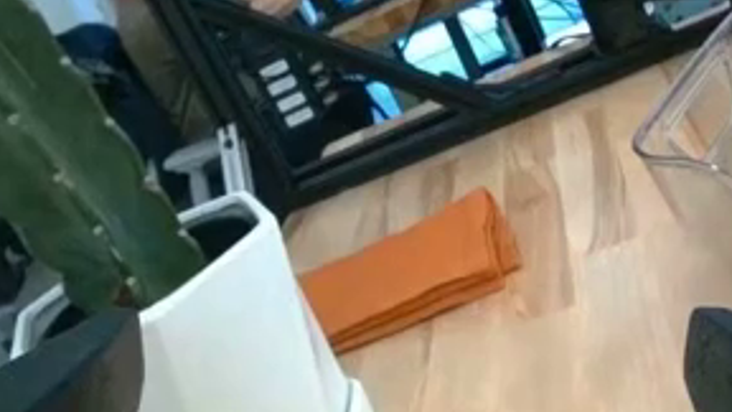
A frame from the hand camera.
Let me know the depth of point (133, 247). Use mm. Depth: 364 mm.
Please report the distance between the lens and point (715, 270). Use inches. 16.5 in or so.
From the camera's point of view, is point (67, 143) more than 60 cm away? no
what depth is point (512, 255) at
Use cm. Depth: 52.3 cm.
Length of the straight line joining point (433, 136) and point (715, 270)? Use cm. approx 39.1 cm
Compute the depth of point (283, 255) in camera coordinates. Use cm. 37.9 cm or so.
